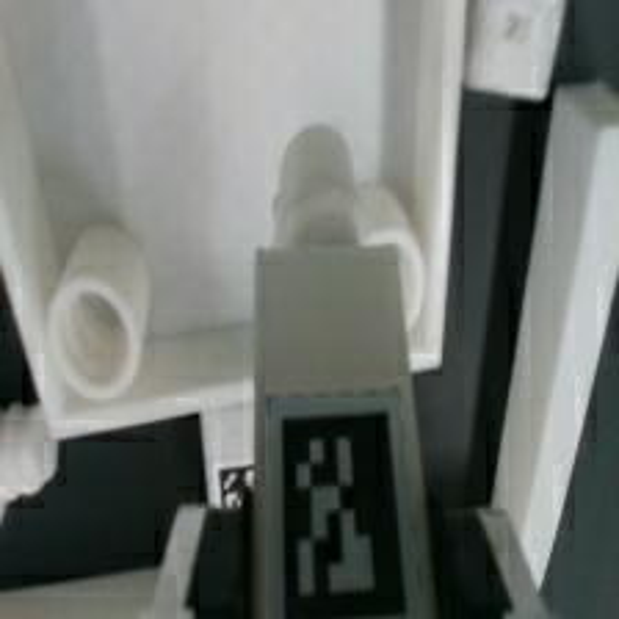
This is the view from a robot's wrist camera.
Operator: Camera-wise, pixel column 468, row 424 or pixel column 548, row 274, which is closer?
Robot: Pixel column 548, row 274
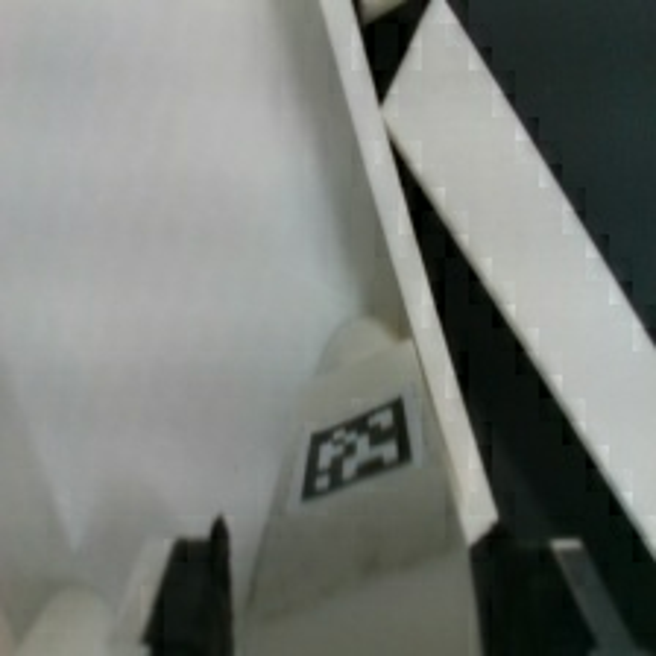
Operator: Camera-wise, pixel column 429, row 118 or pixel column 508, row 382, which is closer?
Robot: Pixel column 429, row 118
